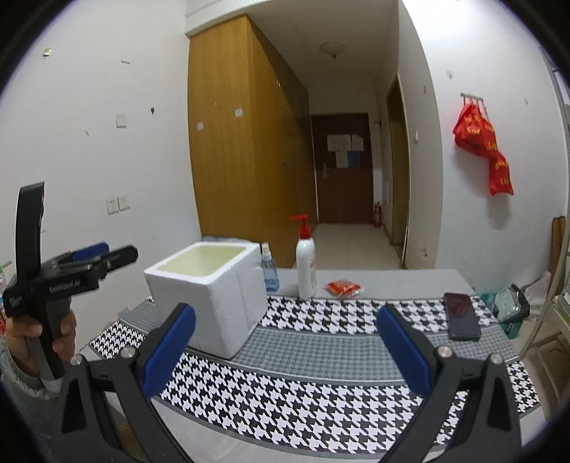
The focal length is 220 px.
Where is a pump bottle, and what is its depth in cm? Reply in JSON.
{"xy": [306, 264], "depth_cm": 48.4}
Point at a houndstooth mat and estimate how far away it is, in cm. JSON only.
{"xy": [321, 388], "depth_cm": 27.3}
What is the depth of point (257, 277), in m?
0.43
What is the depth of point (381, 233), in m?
3.31
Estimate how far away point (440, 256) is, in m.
1.19
